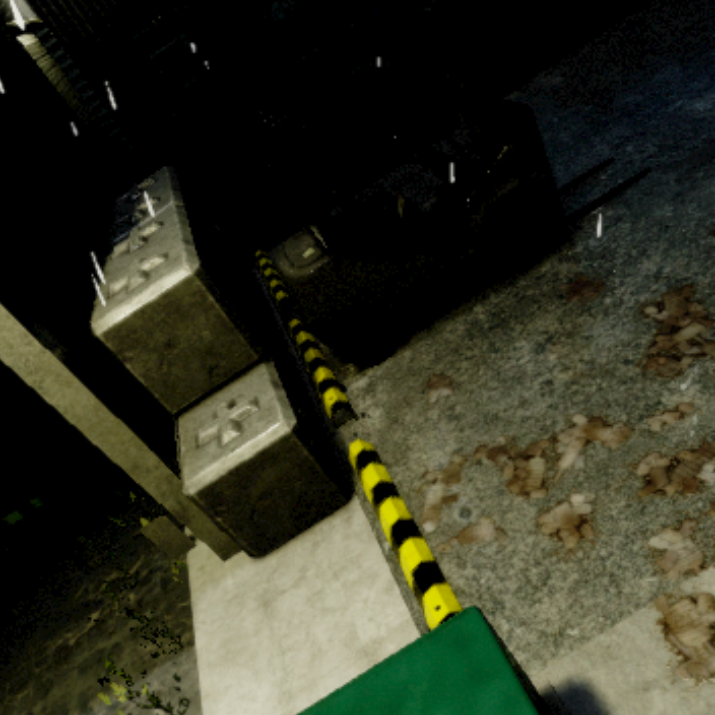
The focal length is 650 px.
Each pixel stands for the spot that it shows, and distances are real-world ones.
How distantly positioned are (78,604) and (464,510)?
15.9 feet

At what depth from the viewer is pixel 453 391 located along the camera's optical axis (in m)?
5.53

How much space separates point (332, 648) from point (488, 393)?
2374 millimetres

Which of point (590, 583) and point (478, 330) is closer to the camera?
point (590, 583)

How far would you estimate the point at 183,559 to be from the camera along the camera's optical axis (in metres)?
6.60

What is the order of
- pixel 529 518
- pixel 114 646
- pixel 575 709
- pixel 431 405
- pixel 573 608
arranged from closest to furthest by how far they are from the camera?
pixel 575 709 → pixel 573 608 → pixel 529 518 → pixel 431 405 → pixel 114 646

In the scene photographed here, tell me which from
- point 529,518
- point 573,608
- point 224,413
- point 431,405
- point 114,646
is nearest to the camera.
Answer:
point 573,608

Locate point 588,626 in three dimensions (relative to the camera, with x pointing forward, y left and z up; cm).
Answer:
(330, -127, -148)

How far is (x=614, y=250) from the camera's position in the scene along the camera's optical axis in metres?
5.96

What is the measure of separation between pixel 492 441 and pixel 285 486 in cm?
162

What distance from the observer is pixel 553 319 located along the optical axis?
5.62 metres

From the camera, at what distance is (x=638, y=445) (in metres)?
4.11

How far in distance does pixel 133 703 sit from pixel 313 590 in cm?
206

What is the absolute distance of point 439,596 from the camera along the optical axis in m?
3.76

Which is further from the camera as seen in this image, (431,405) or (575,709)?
(431,405)

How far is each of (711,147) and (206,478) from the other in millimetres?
5651

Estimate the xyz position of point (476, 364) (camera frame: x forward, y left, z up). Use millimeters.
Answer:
(5666, -1044, -96)

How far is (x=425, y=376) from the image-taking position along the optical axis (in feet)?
19.4

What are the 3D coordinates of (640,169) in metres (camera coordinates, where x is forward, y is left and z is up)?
(6.84, -2.89, 1.84)

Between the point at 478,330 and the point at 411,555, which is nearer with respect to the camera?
the point at 411,555

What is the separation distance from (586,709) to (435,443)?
2.54 m

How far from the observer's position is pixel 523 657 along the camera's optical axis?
3344mm

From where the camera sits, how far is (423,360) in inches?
241
